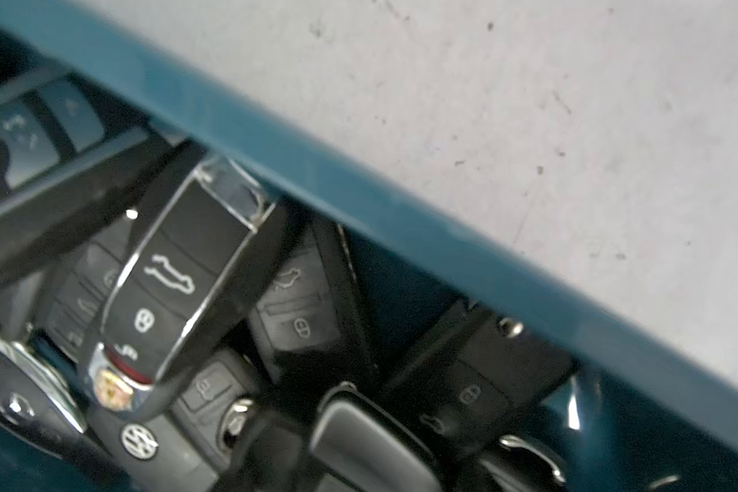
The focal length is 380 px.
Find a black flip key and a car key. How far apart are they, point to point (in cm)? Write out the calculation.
Black flip key: at (308, 317), depth ≈ 9.6 cm
Car key: at (210, 249), depth ≈ 7.8 cm
Gap across the image ≈ 2.3 cm
Depth gap = 9.6 - 7.8 = 1.8 cm
Total distance = sqrt(gap across the image^2 + depth gap^2) = sqrt(2.3^2 + 1.8^2) = 2.9 cm
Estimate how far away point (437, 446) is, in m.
0.101
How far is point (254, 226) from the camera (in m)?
0.077
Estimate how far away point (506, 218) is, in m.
0.101
